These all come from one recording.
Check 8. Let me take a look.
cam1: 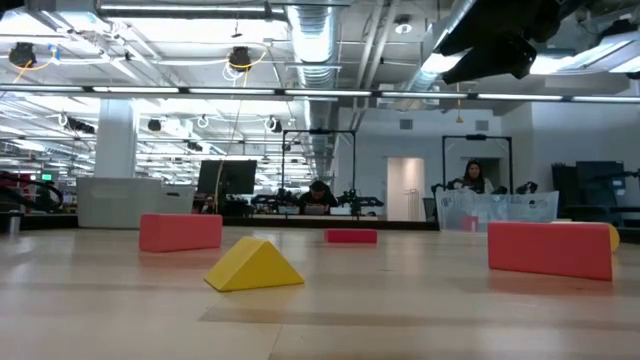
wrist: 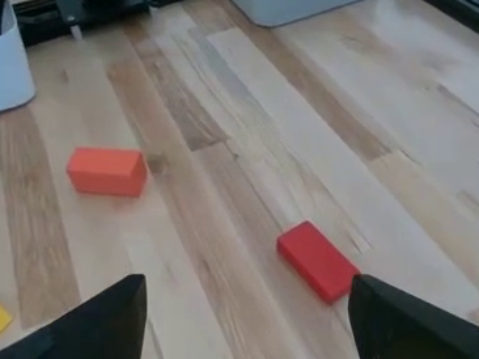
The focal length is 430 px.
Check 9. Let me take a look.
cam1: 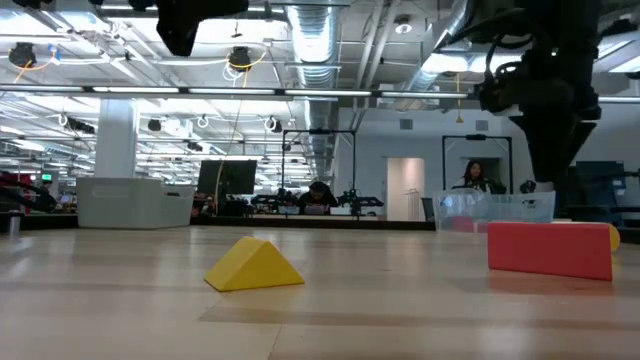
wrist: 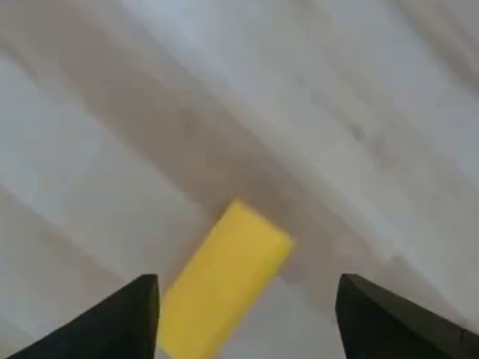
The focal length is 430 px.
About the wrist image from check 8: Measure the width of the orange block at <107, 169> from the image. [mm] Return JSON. {"value_mm": 40}
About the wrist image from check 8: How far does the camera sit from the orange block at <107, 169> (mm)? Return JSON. {"value_mm": 363}
